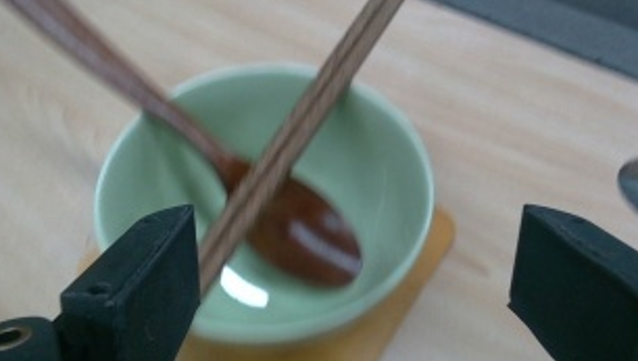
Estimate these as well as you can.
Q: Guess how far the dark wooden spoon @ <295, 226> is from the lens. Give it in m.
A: Looks like 0.192 m.
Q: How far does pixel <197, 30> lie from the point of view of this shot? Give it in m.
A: 0.328 m, roughly.
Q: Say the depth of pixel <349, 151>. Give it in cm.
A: Estimated at 21.2 cm.
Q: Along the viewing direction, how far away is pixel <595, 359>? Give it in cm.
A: About 7.2 cm.
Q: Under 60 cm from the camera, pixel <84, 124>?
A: yes
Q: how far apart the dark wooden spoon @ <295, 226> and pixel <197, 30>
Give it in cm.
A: Somewhere around 20.1 cm.
